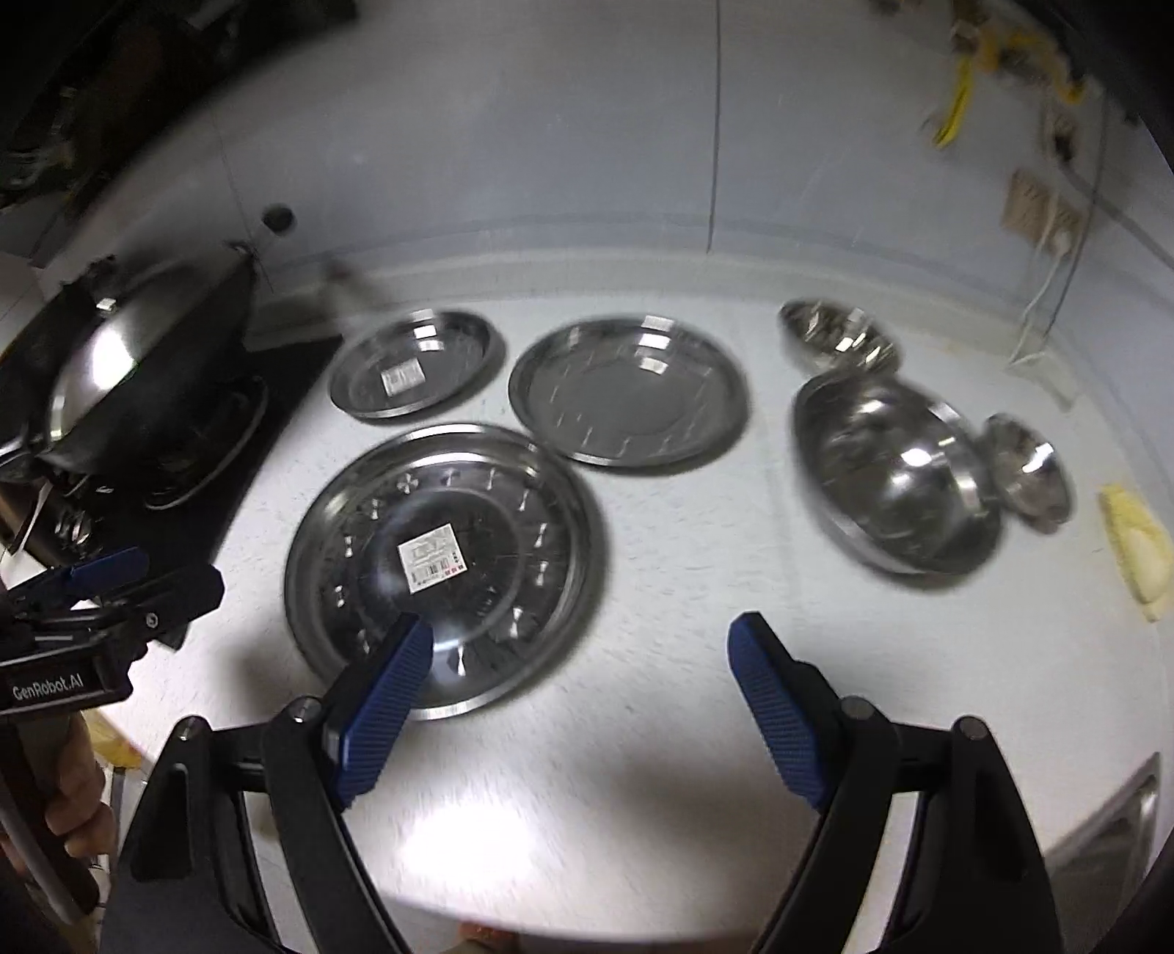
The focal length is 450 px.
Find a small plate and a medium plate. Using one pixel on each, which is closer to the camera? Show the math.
Small plate: at (414, 362), depth ≈ 40.5 cm
Medium plate: at (628, 388), depth ≈ 35.8 cm
Depths: 35.8 < 40.5
Closer: medium plate
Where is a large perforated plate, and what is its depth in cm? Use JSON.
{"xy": [444, 561], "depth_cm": 26.4}
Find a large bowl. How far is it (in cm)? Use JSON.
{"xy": [891, 470], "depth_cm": 29.3}
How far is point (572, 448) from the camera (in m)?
0.318
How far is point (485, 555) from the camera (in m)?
0.265
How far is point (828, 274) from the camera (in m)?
0.412
